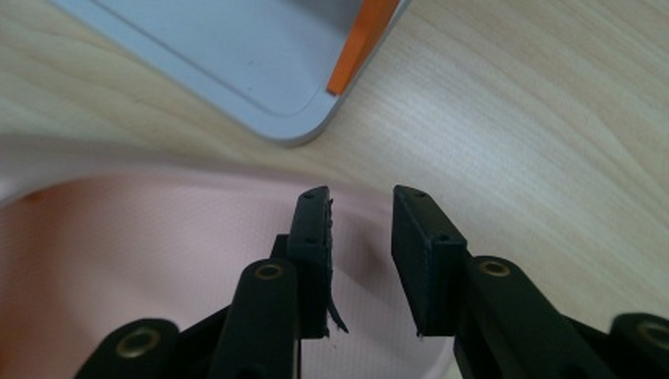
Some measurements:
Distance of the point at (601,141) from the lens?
164 millimeters
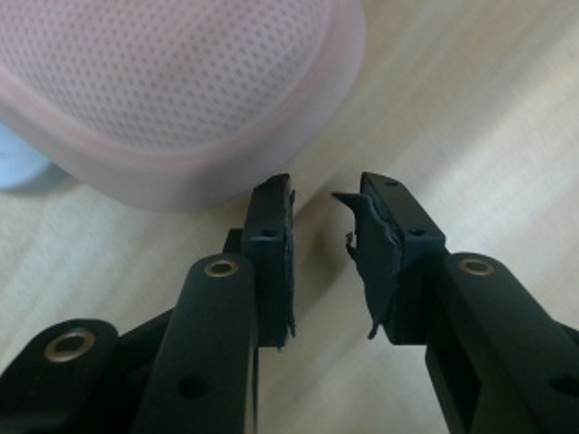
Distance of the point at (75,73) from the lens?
93 millimeters
